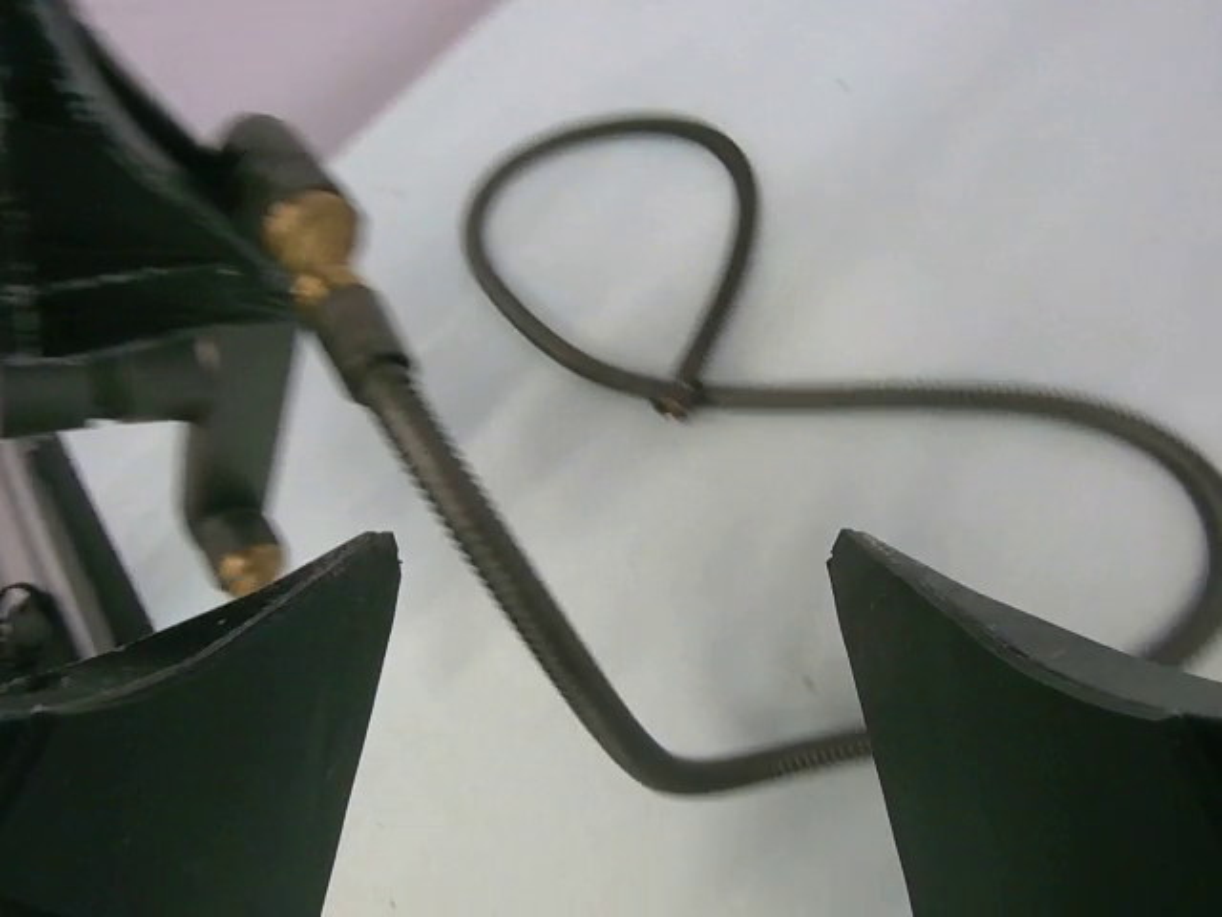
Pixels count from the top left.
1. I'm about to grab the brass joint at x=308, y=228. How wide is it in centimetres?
2.3
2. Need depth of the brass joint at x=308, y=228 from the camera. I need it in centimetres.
20.4
